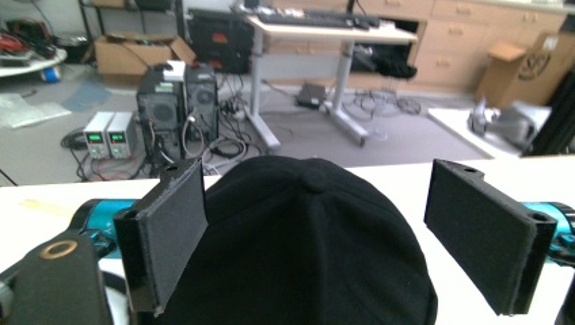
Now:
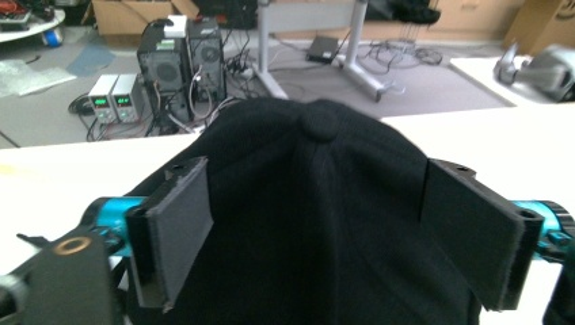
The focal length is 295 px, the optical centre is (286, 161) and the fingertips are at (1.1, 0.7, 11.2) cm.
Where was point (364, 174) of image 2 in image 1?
[346, 216]
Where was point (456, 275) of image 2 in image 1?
[417, 296]
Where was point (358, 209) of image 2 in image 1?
[342, 243]
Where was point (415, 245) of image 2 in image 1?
[385, 272]
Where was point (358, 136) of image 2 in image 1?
[341, 189]
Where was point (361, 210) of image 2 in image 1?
[343, 243]
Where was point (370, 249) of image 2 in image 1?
[350, 274]
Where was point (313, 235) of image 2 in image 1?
[308, 259]
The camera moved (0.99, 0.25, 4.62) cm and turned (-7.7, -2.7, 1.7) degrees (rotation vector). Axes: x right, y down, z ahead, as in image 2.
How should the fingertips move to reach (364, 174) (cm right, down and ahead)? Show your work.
Match in image 1: (346, 216)
Lens distortion: small
Without the rotation = (346, 216) rotated by (7.7, 2.7, -1.7) degrees = (361, 174)
Disparity in x = 361 − 364 = -3 px, too small to triangulate
Estimated depth ≈ 12.1 cm
Right of the camera = (x − centre x) × depth ÷ focal length = (364 − 286) × 12.1 ÷ 295 = 3.2 cm
Down from the camera = (y − centre y) × depth ÷ focal length = (174 − 161) × 12.1 ÷ 295 = 0.5 cm
Offset = (right, down, depth) − fingertips = (3.2, 0.5, 12.1) − (1.1, 0.7, 11.2) = (2.1, -0.2, 0.9) cm
Between the fingers? maybe
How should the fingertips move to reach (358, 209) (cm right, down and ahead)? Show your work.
Match in image 1: (342, 243)
Lens distortion: small, but there's too little parallax to triangulate reliably
Estimated depth ≈ 12.2 cm
Right of the camera = (x − centre x) × depth ÷ focal length = (358 − 286) × 12.2 ÷ 295 = 3.0 cm
Down from the camera = (y − centre y) × depth ÷ focal length = (209 − 161) × 12.2 ÷ 295 = 2.0 cm
Offset = (right, down, depth) − fingertips = (3.0, 2.0, 12.2) − (1.1, 0.7, 11.2) = (1.9, 1.3, 1.0) cm
Between the fingers? maybe
